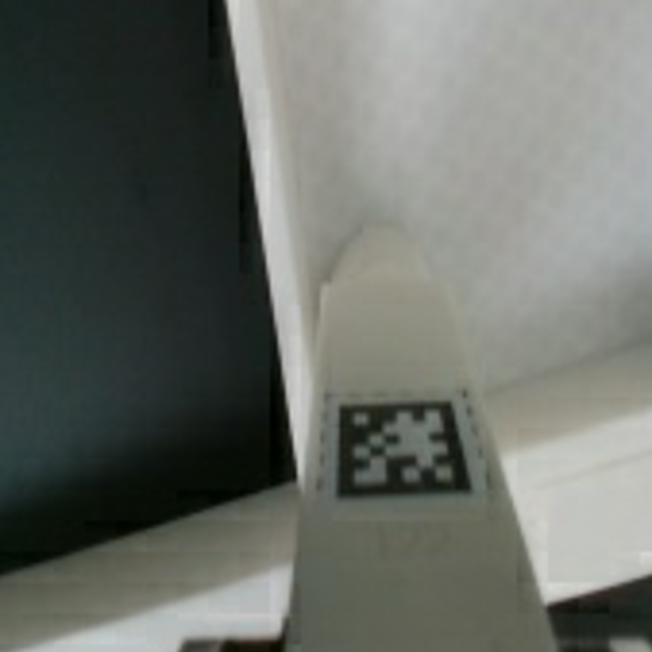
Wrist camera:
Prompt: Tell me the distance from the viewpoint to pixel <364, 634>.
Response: 6.7 centimeters

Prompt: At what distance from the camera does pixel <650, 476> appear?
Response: 15.5 centimeters

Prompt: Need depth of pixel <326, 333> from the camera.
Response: 11.5 centimeters

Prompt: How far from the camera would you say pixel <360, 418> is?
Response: 9.5 centimeters

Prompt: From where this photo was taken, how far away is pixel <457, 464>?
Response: 8.6 centimeters

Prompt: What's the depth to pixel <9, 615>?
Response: 18.6 centimeters

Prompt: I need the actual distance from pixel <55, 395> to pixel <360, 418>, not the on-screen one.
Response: 12.9 centimeters

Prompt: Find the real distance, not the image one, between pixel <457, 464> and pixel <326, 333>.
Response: 3.6 centimeters

